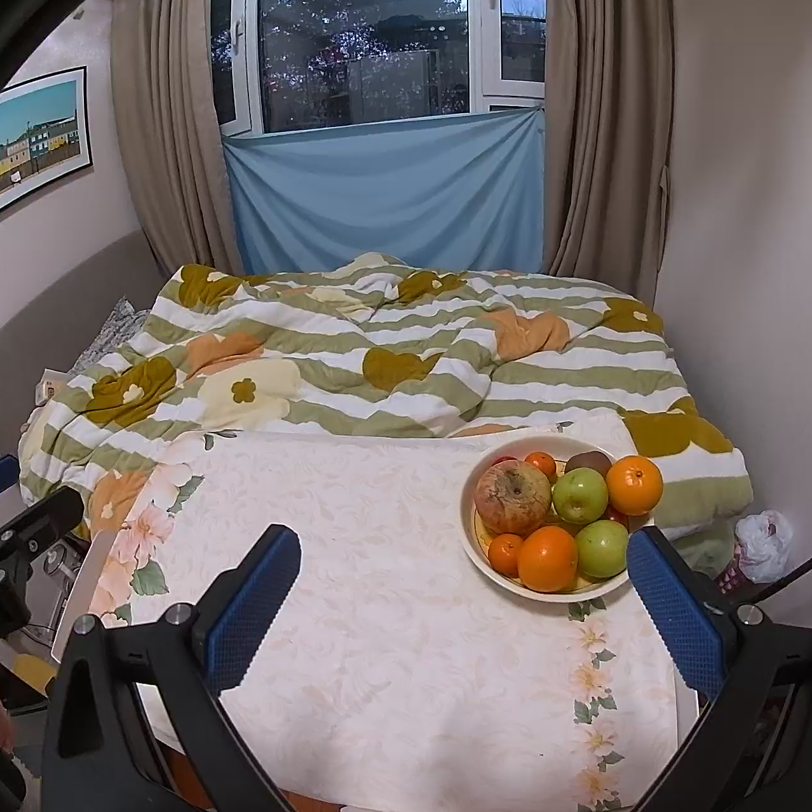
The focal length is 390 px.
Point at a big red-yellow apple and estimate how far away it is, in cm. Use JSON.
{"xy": [514, 497], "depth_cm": 34.3}
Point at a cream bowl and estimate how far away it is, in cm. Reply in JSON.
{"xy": [478, 558], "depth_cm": 33.0}
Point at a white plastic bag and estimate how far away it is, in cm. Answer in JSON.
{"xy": [762, 546], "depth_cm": 59.5}
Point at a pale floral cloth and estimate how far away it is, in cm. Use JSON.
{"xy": [396, 621], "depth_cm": 31.6}
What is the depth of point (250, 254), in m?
1.477
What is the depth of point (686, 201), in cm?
95.1
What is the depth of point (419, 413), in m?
0.707
